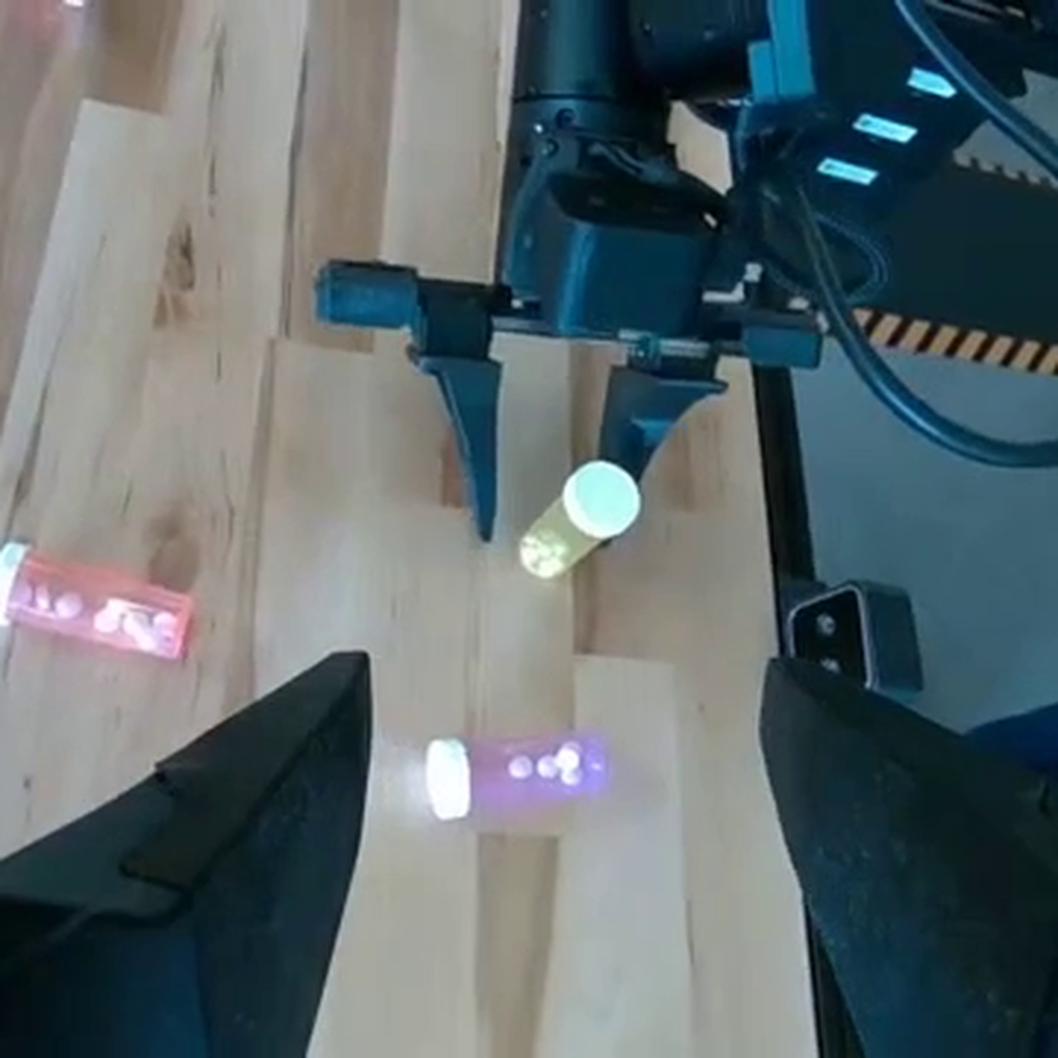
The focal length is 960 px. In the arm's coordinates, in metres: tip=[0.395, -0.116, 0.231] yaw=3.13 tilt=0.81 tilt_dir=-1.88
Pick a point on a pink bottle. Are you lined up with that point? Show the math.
Pink bottle: pixel (518, 771)
Going straight down, the gripper lands at: (321, 870)
Offset right in the image ≈ 0.071 m
Offset up in the image ≈ 0.038 m
Image right, in the arm's axes = (cos(yaw), sin(yaw)) = (cos(3.13), sin(3.13)) = (-1.000, 0.012)
Image up, in the arm's axes = (-sin(yaw), cos(yaw)) = (-0.012, -1.000)
Move = offset right × image right + offset up × image up = 0.071 × (-1.000, 0.012) + 0.038 × (-0.012, -1.000) = (-0.071, -0.037) m
Goal = tip + move = (0.395, -0.116) + (-0.071, -0.037) = (0.324, -0.153) m
Distance to move = √((-0.071)² + (-0.037)²) = 0.080 m
Lined up (within 0.02 m)? 0.080 ≥ 0.02, so no
